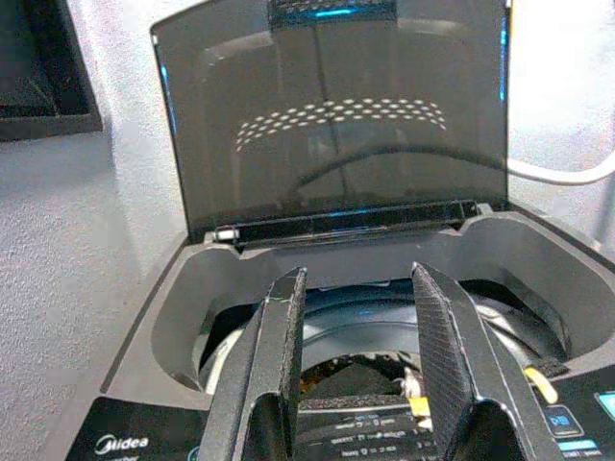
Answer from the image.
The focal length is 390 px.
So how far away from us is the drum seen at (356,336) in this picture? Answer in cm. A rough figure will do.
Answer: 58 cm
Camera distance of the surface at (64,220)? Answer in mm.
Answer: 532 mm
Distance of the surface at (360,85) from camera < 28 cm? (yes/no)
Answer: no
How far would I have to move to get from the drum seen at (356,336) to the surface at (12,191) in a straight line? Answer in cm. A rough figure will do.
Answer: 48 cm
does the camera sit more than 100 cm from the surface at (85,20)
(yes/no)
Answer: no
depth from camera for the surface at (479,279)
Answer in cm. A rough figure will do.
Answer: 51 cm
